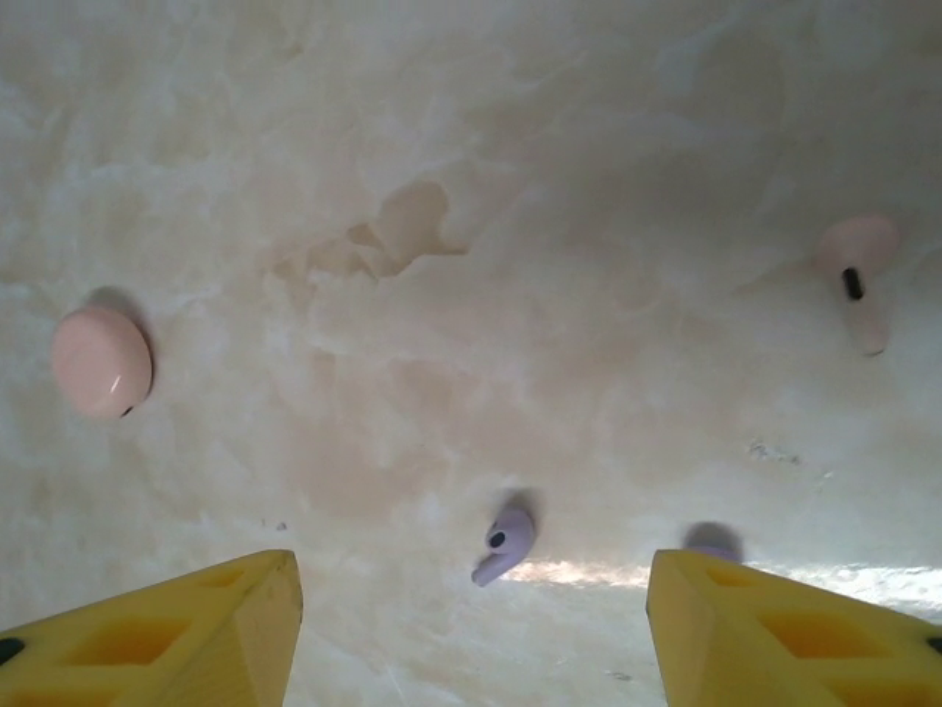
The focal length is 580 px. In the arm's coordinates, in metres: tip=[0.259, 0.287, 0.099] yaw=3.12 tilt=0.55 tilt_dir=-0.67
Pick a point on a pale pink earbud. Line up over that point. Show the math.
Pale pink earbud: at (858, 280)
Going straight down, the gripper lands at: (604, 443)
Offset right in the picture ≈ 0.060 m
Offset up in the picture ≈ 0.048 m
Picture right, in the arm's axes = (cos(yaw), sin(yaw)) = (cos(3.12), sin(3.12)) = (-1.000, 0.022)
Picture up, in the arm's axes = (-sin(yaw), cos(yaw)) = (-0.022, -1.000)
Move = offset right * picture right + offset up * picture up = 0.060 * (-1.000, 0.022) + 0.048 * (-0.022, -1.000) = (-0.061, -0.047) m
New position = tip + move = (0.259, 0.287) + (-0.061, -0.047) = (0.198, 0.240) m
Length of the move = sqrt((-0.061)^2 + (-0.047)^2) = 0.077 m
Lined up before moving (within 0.02 m)? 0.077 >= 0.02, so no
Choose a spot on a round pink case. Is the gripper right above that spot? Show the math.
Round pink case: at (100, 361)
Going straight down, the gripper lands at: (604, 443)
Offset right in the picture ≈ -0.203 m
Offset up in the picture ≈ 0.016 m
Picture right, in the arm's axes = (cos(yaw), sin(yaw)) = (cos(3.12), sin(3.12)) = (-1.000, 0.022)
Picture up, in the arm's axes = (-sin(yaw), cos(yaw)) = (-0.022, -1.000)
Move = offset right * picture right + offset up * picture up = -0.203 * (-1.000, 0.022) + 0.016 * (-0.022, -1.000) = (0.203, -0.020) m
New position = tip + move = (0.259, 0.287) + (0.203, -0.020) = (0.462, 0.267) m
Length of the move = sqrt(0.203^2 + (-0.020)^2) = 0.204 m
Lined up (within 0.02 m)? 0.204 >= 0.02, so no
